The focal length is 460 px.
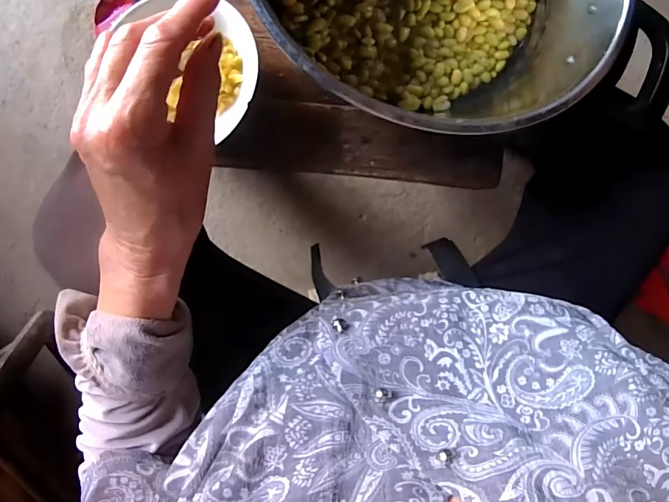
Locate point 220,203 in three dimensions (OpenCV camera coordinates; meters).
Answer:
(-0.193, -0.081, 0.748)

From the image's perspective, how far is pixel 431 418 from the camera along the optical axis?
225 mm

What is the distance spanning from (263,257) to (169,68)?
630mm

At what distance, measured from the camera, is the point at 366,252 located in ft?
2.65

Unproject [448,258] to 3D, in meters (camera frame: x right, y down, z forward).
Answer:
(0.125, 0.007, 0.491)

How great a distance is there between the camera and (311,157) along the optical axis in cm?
39.6

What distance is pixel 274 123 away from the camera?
381 mm

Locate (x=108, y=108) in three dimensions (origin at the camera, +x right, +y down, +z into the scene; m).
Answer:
(-0.099, -0.062, 0.174)

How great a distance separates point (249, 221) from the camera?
2.548ft

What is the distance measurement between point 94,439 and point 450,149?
1.245 ft

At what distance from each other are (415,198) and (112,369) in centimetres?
62.1

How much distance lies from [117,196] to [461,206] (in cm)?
68.0

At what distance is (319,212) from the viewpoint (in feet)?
2.57

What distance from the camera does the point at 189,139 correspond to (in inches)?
8.21

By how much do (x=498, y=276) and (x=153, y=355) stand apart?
0.34 m

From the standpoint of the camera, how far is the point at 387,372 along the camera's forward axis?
9.75 inches

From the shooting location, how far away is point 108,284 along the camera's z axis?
24.8 centimetres
